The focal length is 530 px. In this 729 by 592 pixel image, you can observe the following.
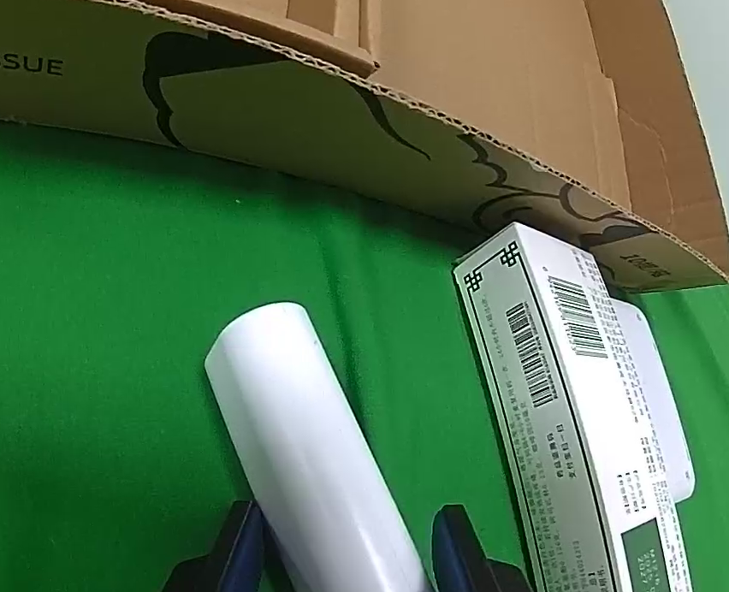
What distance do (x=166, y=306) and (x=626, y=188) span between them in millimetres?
312

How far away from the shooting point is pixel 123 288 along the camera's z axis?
133 mm

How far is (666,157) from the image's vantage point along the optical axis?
306 mm

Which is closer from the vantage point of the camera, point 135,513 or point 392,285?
point 135,513

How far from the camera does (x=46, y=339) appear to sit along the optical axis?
4.47 inches

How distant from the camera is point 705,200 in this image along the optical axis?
0.916 feet

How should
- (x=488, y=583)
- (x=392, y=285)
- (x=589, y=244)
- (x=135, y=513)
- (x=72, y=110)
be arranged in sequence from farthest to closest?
1. (x=589, y=244)
2. (x=392, y=285)
3. (x=72, y=110)
4. (x=135, y=513)
5. (x=488, y=583)

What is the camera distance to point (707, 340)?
1.235 ft

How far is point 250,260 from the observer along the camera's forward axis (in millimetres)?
160

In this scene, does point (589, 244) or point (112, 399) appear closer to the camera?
point (112, 399)

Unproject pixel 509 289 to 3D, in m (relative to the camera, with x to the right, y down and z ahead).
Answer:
(0.053, -0.003, 0.188)

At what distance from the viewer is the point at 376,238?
196mm

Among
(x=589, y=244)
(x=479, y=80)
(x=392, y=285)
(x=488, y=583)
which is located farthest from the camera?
(x=479, y=80)

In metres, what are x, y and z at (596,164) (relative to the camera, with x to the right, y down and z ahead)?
(0.149, -0.089, 0.310)

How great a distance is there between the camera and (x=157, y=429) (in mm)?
119

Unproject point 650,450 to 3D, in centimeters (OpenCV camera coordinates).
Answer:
(11.2, 5.6, 17.5)

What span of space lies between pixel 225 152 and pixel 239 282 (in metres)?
0.05

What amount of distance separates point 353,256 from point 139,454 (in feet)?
0.33

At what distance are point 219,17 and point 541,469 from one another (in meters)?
0.17

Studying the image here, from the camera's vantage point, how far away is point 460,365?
19.0 centimetres

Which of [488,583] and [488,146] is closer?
[488,583]

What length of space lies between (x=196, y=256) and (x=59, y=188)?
0.05 meters

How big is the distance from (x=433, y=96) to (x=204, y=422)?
182mm
